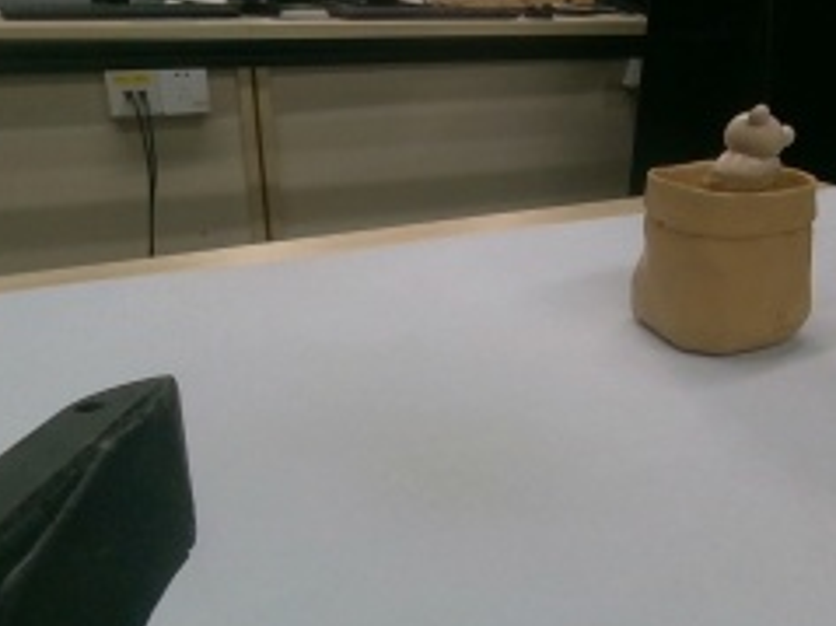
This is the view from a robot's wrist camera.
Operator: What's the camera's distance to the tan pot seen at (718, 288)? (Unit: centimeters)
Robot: 33.9 cm
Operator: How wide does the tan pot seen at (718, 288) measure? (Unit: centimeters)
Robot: 7.5 cm
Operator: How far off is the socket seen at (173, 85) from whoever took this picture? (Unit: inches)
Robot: 53.2 in
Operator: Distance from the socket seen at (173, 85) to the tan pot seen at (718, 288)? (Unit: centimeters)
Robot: 128.1 cm
